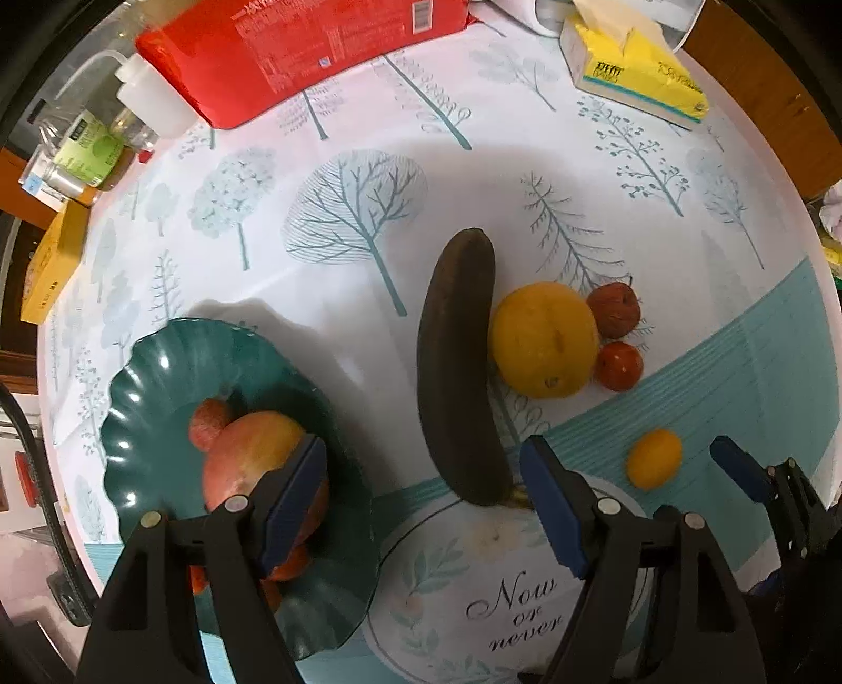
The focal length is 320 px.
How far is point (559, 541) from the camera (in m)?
0.075
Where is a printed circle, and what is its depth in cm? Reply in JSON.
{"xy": [500, 594], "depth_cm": 15.5}
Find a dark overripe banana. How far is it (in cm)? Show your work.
Location: (458, 358)
Edge pixels: (417, 372), (489, 366)
Apparent size = √((489 - 417)² + (372 - 366)²) = 72 px
Physical size ≈ 3.4 cm
Depth = focal length × physical size / apparent size = 320 × 3.4 / 72 = 15.1 cm
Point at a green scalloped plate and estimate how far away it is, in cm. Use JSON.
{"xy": [157, 379], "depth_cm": 17.2}
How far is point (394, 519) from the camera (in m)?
0.166
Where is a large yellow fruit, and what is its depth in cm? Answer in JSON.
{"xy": [544, 339], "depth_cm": 12.1}
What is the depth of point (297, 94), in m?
0.207
